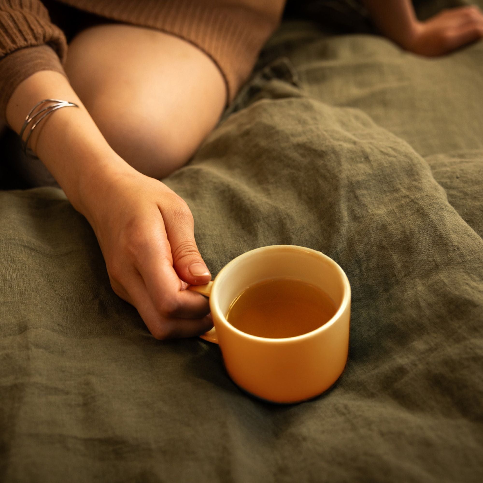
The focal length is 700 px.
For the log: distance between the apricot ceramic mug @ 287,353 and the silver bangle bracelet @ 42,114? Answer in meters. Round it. The distance is about 0.27 meters.
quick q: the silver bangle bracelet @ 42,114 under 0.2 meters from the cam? no
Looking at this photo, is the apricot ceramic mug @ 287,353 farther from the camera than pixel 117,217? no
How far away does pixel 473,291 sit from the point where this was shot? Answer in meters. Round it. Depth: 0.39 meters.
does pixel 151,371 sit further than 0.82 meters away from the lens no
